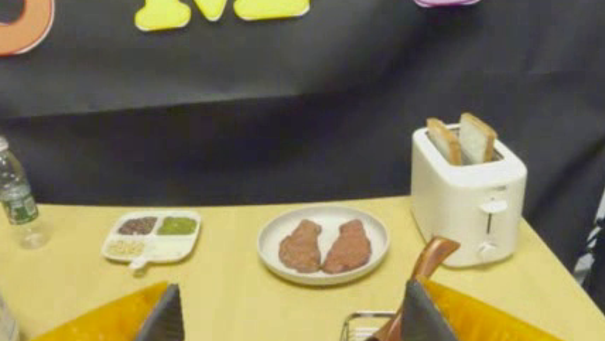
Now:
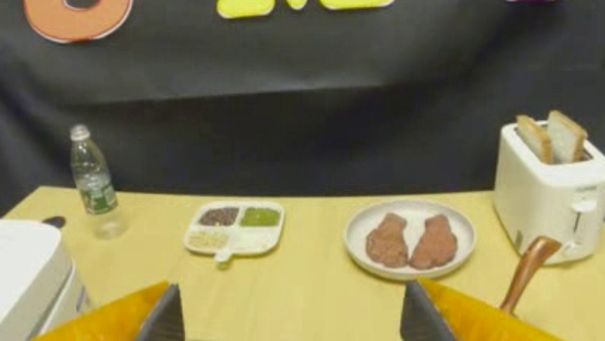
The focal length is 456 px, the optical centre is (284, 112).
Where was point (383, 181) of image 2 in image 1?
[298, 189]
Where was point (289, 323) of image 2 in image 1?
[200, 328]
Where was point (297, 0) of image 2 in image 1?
[213, 12]
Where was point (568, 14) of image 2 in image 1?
[486, 19]
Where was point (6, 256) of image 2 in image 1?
out of view
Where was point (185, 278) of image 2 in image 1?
[102, 284]
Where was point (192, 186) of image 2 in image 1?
[112, 197]
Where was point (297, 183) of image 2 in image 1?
[213, 192]
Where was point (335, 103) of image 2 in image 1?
[250, 113]
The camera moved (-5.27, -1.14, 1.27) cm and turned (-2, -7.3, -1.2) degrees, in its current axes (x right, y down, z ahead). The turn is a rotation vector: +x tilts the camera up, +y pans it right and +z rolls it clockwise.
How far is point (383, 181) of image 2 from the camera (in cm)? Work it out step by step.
In image 1: (298, 189)
Lens distortion: too large to triangulate
Depth ≈ 94.2 cm
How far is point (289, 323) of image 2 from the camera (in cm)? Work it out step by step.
In image 1: (200, 328)
Lens distortion: too large to triangulate
Depth ≈ 51.9 cm
